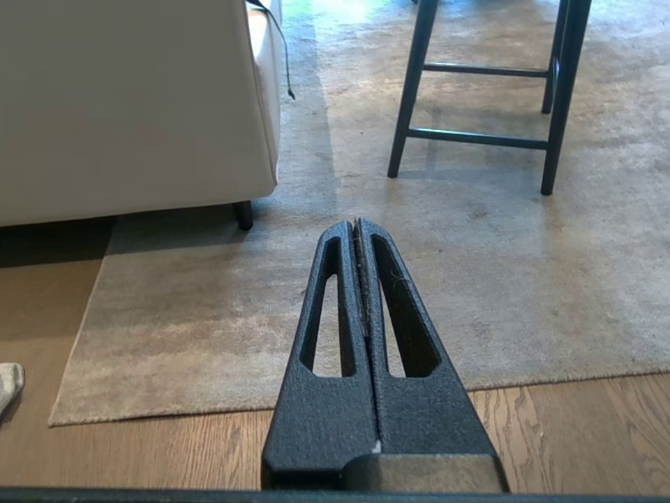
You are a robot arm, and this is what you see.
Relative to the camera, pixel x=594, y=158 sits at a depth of 1176 millimetres.
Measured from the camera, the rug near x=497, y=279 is 935 millimetres away.
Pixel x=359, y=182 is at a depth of 1162 millimetres.
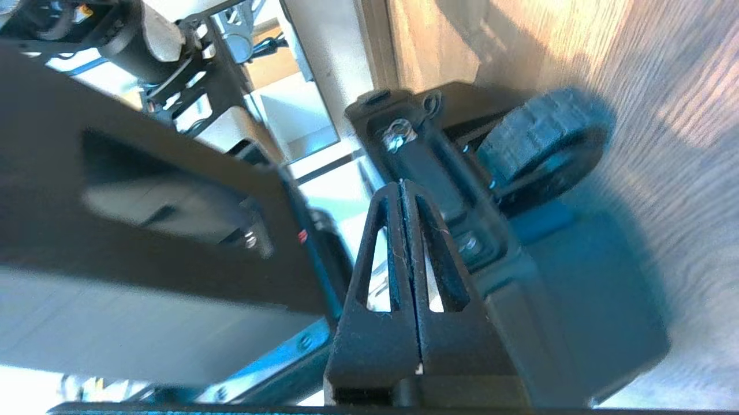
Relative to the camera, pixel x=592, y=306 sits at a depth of 367 millimetres.
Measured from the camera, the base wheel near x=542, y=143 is 342 millimetres away.
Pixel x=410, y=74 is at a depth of 888 millimetres.
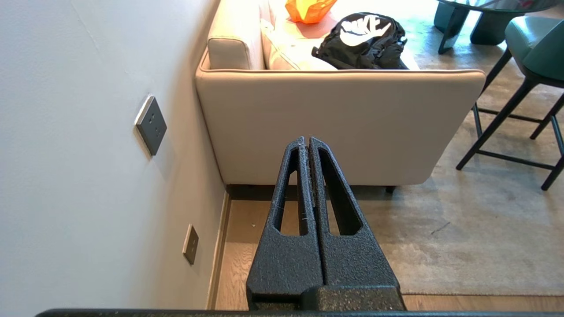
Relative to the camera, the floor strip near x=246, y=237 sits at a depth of 1200 millimetres.
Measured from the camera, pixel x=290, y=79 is 801 millimetres away.
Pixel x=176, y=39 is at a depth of 670 millimetres.
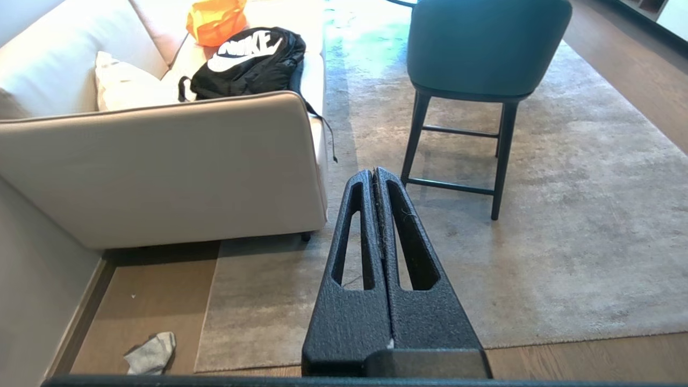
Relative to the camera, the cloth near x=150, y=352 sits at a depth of 1038 millimetres.
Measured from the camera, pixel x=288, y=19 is 1737 millimetres away.
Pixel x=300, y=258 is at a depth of 1272 millimetres.
